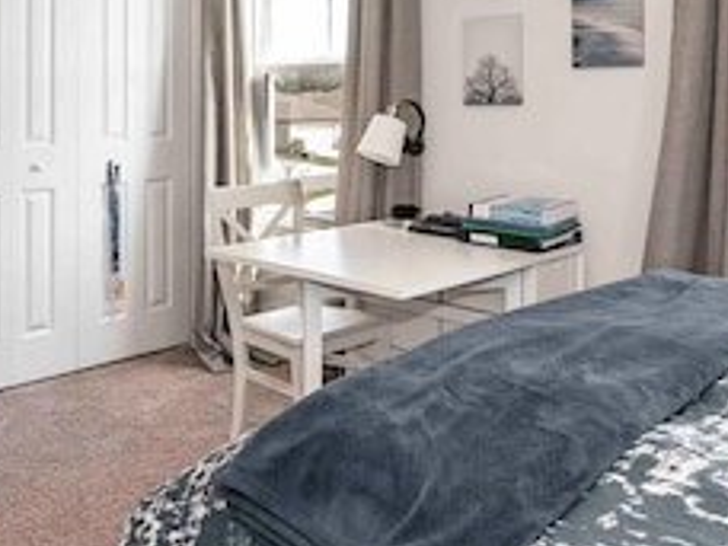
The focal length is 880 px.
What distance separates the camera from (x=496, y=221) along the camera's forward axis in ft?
9.24

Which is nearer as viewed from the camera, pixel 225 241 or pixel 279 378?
pixel 225 241

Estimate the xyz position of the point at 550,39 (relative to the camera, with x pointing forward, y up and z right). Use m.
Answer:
(3.04, 0.83, 0.65)

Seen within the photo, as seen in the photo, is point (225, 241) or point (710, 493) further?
point (225, 241)

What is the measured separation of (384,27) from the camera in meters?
3.37

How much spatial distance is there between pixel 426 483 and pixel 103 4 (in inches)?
130

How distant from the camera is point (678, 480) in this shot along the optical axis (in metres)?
1.18

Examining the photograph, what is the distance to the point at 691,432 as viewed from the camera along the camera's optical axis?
1.33m

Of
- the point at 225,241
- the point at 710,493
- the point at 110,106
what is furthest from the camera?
the point at 110,106

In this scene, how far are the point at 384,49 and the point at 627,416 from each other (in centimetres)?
237

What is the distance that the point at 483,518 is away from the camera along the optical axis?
1084 millimetres

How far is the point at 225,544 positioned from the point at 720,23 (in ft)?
6.87

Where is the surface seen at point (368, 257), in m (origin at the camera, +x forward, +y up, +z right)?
(2.68, 0.06, 0.01)

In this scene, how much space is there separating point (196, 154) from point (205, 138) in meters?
0.22

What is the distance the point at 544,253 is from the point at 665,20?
0.83 meters

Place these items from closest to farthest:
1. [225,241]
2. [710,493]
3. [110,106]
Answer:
[710,493] → [225,241] → [110,106]

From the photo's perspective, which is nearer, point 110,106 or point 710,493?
point 710,493

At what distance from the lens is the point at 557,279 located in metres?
3.10

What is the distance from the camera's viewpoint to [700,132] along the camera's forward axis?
2.64 meters

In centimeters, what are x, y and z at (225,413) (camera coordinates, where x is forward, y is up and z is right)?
(351, -52, -55)

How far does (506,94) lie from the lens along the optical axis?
3.17 meters

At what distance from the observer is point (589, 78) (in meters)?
2.96

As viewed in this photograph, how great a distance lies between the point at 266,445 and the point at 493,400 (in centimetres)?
33
